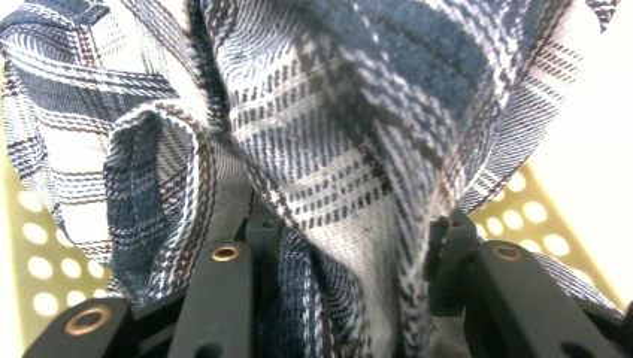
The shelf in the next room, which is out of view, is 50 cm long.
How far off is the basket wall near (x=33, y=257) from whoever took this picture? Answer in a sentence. The camera sees the basket wall near (x=33, y=257) at a depth of 5.2 inches.
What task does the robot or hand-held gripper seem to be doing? It seems to be picking up or putting down a plaid cloth.
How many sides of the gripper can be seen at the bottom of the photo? Two sides of the gripper can be seen, one on the left and one on the right.
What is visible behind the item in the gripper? Yellow plastic with round holes, and a pale background
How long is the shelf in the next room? The shelf in the next room is 50 cm long.
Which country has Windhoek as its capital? Namibia
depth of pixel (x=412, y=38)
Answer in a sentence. Pixel (x=412, y=38) is at a depth of 2.0 inches.
